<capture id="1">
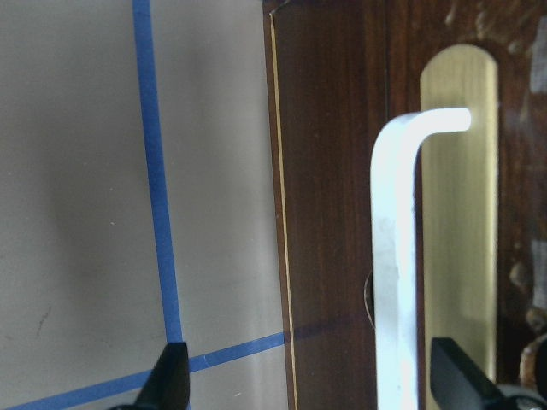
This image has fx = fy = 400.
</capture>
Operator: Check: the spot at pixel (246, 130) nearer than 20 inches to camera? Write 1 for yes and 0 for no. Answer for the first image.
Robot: 1
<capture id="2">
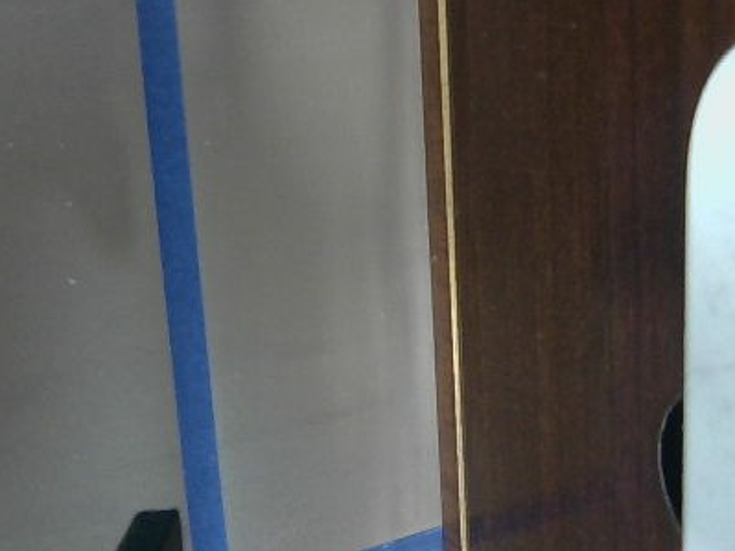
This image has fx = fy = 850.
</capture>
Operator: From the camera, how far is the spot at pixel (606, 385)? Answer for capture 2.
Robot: That's 8.0 inches.
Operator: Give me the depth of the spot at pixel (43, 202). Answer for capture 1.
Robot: That's 8.6 inches.
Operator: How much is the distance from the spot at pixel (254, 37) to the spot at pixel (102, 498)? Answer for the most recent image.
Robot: About 5.2 inches, straight-line.
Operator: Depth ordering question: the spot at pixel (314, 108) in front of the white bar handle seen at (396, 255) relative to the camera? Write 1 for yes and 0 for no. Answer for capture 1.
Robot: 0
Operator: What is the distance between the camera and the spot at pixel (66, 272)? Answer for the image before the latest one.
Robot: The spot at pixel (66, 272) sits about 8.9 inches away.
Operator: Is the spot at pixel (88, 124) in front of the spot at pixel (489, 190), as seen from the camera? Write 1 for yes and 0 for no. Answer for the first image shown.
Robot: 0
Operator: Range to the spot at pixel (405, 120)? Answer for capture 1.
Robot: The spot at pixel (405, 120) sits about 5.0 inches away.
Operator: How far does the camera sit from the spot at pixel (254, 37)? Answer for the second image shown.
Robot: Close to 9.2 inches.
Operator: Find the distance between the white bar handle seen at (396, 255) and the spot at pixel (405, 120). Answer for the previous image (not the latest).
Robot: Around 1.7 inches, point to point.
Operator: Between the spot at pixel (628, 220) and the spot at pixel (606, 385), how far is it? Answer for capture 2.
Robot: ~1.6 inches
